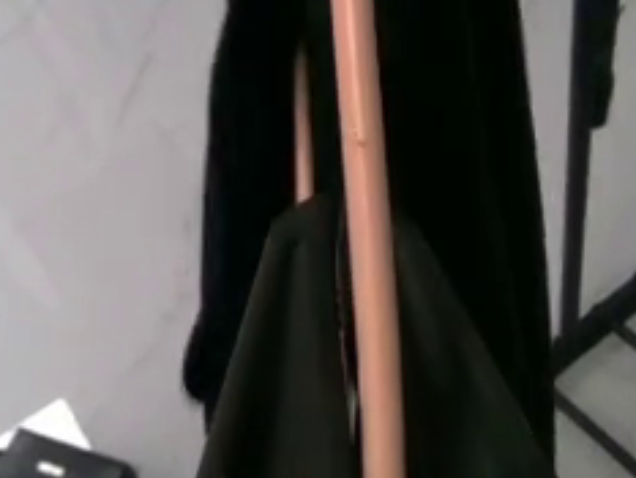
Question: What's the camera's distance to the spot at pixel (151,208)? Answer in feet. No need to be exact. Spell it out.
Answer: Five feet.

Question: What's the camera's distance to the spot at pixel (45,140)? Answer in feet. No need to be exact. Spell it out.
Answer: Six feet.

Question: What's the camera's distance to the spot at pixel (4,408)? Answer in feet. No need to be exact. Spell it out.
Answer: Five feet.

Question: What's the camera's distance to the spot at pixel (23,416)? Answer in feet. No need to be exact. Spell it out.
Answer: Five feet.

